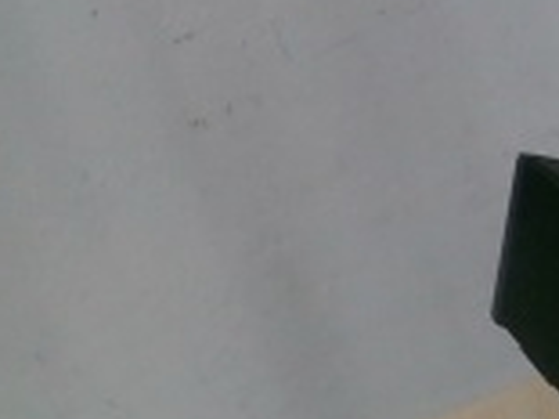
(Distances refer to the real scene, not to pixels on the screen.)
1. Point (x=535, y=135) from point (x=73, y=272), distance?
About 15.3 cm.
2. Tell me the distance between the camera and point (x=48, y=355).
Close to 25.0 cm.
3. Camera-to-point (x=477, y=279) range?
I'd estimate 26.7 cm.
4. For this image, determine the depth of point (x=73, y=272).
It's 24.8 cm away.
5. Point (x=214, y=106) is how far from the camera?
Its depth is about 24.8 cm.
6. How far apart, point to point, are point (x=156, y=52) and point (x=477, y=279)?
Looks like 12.5 cm.
